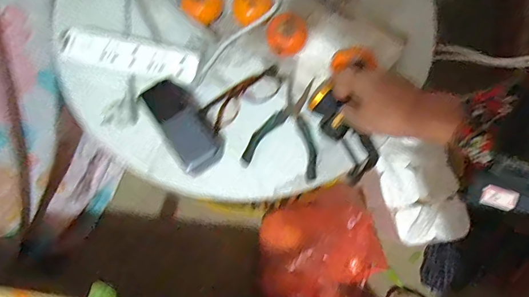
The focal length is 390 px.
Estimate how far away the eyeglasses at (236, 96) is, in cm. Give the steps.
Edges: (204, 115), (277, 65)
True size across the line of sight ~ 12.6 cm
Size in pixels = sqrt((277 - 204)**2 + (115 - 65)**2) = 88 px
Depth = focal length * true size / size in pixels = 390 * 12.6 / 88 = 55.8 cm
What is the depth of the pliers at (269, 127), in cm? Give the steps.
Edges: (311, 81), (311, 181)
True size across the line of sight ~ 14.3 cm
Size in pixels = 181 - 81 = 100 px
Depth = focal length * true size / size in pixels = 390 * 14.3 / 100 = 55.8 cm
